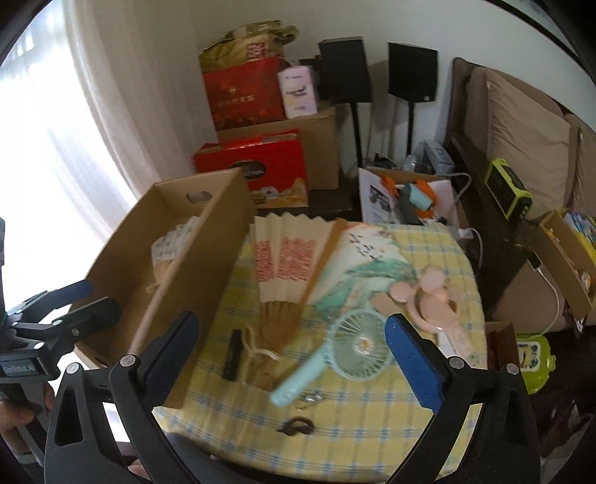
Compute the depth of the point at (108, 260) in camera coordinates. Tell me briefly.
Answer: Depth: 0.333 meters.
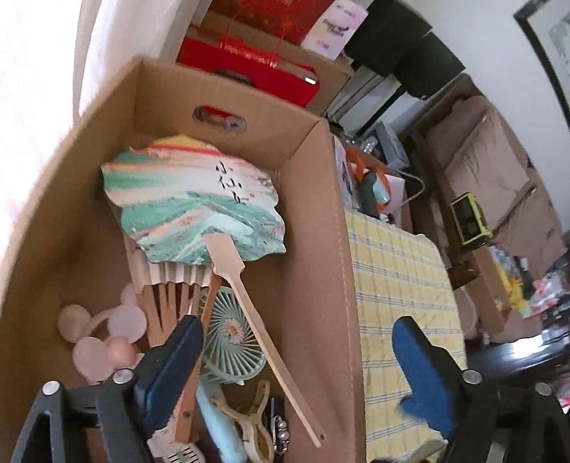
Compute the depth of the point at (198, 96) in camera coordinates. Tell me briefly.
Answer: Depth: 0.279 meters.
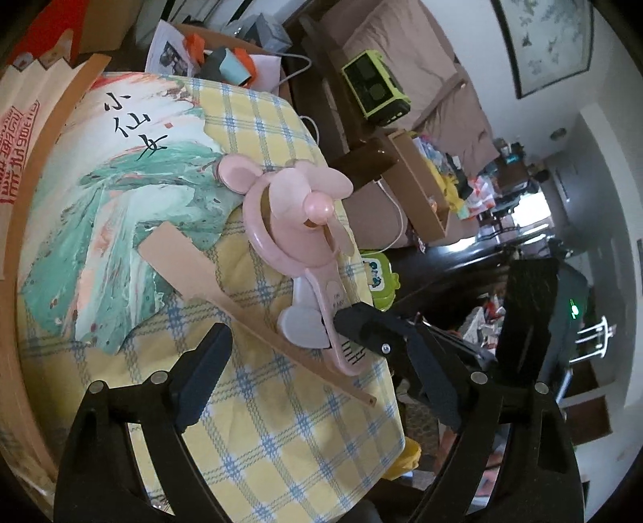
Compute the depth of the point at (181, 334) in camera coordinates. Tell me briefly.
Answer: Depth: 0.110 meters.
